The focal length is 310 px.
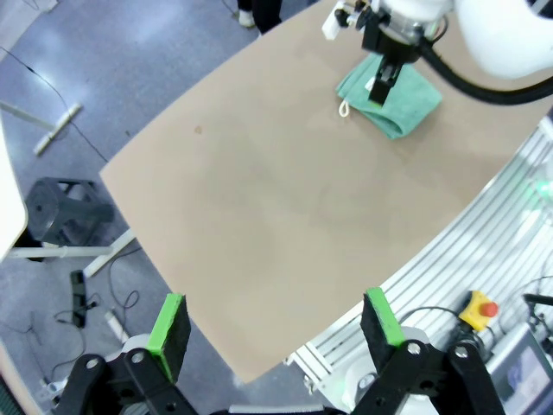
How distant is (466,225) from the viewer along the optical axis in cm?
70.5

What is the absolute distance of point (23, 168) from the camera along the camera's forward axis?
5.820ft

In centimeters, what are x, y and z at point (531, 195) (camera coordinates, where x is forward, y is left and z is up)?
(68.5, -73.4, 4.8)

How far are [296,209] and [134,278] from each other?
4.322 ft

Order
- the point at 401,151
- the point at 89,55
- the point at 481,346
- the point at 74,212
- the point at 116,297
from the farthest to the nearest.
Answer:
the point at 89,55 > the point at 116,297 > the point at 74,212 > the point at 481,346 > the point at 401,151

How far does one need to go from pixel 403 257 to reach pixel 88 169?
182.2cm

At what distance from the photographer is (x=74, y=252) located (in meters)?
1.276

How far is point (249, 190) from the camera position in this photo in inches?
25.00

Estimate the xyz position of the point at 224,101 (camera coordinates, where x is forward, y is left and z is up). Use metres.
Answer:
(0.663, 0.115, 0.247)

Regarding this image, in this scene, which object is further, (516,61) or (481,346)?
(481,346)

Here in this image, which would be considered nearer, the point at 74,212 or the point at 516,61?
the point at 516,61

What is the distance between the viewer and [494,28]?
208mm

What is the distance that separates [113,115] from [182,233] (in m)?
1.475

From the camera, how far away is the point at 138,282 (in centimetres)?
157.7

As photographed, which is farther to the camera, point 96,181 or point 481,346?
point 96,181

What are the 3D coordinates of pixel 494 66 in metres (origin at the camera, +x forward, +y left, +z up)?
(0.243, -0.227, 0.152)

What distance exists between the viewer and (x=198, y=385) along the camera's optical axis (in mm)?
1496

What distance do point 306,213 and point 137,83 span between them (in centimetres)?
162.6

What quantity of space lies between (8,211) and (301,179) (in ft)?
2.952

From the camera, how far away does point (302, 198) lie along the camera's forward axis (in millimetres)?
621

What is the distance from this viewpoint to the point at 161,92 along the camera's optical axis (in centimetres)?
166.5

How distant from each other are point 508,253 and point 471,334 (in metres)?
0.243

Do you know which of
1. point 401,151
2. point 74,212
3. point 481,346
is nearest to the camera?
point 401,151
